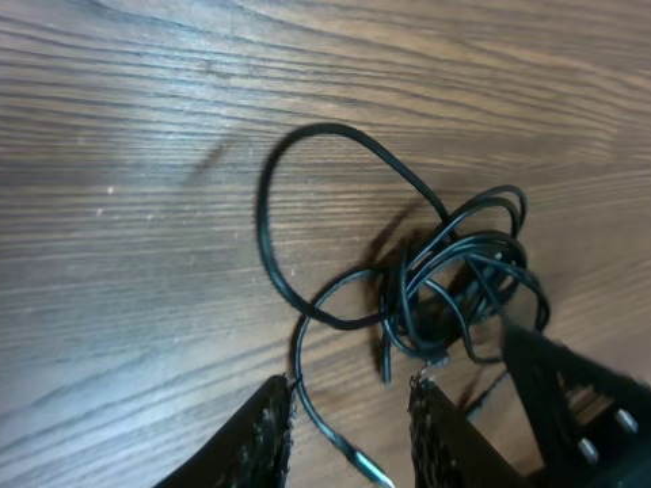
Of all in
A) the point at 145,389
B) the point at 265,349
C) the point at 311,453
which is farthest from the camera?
the point at 311,453

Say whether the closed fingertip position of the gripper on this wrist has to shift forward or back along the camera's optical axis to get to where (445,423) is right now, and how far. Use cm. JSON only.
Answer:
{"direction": "back", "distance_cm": 2.5}

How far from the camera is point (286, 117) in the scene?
0.223 metres

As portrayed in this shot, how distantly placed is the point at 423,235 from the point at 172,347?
160 mm

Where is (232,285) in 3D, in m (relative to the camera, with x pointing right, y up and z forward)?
(-0.048, -0.022, 0.234)

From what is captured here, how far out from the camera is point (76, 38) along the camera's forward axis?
181 millimetres

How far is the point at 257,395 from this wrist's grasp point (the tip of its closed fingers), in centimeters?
2.3

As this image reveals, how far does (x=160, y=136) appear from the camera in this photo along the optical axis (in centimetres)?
20.2

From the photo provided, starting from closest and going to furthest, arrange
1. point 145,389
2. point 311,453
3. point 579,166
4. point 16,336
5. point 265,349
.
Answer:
point 16,336, point 145,389, point 265,349, point 311,453, point 579,166

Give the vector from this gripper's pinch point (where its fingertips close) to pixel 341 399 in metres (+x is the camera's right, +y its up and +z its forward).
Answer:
(0.004, -0.067, 0.190)

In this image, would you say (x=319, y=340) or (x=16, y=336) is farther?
(x=319, y=340)

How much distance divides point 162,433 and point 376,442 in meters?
0.146

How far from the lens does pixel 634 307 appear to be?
1.360 ft

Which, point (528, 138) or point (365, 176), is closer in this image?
point (365, 176)

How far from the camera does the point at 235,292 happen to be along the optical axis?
0.773 ft

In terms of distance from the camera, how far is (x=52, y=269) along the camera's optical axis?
0.650ft

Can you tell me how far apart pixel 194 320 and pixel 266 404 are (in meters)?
0.163

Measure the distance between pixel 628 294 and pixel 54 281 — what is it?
0.462m

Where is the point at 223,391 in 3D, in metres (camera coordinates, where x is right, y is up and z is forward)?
(-0.056, -0.081, 0.247)

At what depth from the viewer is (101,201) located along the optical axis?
0.199 m

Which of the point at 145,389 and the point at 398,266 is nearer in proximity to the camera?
the point at 145,389

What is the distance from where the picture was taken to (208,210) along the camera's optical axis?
219mm

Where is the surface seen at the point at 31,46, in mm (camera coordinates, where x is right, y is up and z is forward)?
(-112, 76, 176)

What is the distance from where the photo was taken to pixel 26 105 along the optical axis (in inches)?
7.09

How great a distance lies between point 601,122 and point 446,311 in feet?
0.641

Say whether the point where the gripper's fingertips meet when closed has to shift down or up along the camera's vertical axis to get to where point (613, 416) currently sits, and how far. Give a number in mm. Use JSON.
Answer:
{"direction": "down", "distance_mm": 44}

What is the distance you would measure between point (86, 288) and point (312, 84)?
144 mm
